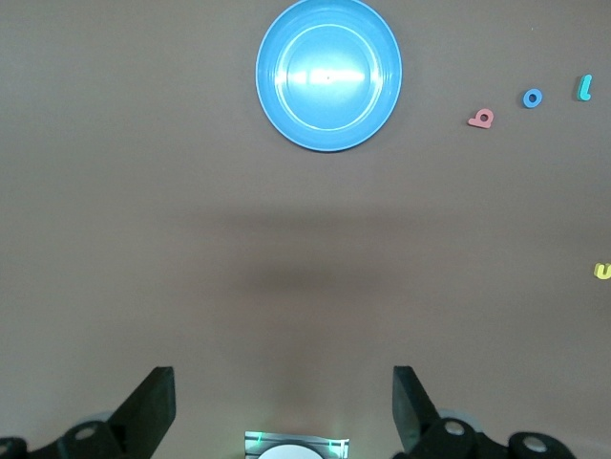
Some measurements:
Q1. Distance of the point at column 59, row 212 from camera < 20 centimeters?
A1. nope

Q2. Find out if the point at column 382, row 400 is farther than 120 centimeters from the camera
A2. nope

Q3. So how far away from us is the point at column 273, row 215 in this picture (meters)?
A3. about 0.573 meters

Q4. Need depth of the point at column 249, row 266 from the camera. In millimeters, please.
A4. about 597 millimeters

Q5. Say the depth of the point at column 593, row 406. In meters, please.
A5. about 0.643 meters

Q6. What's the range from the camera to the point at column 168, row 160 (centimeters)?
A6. about 55.7 centimeters

